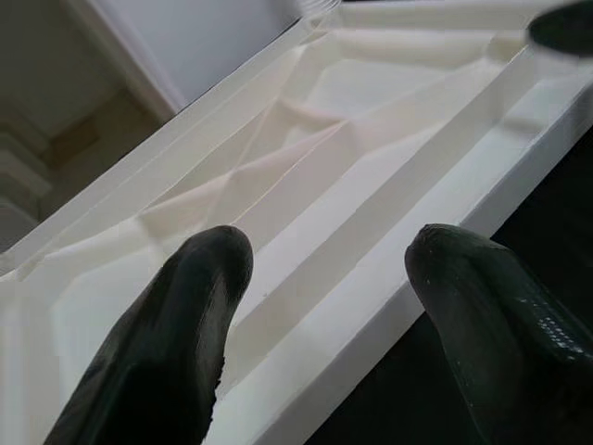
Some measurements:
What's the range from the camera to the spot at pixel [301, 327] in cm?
14.5 cm
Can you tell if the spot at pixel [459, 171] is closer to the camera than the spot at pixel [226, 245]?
no
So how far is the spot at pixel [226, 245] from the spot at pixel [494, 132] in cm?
15.2 cm
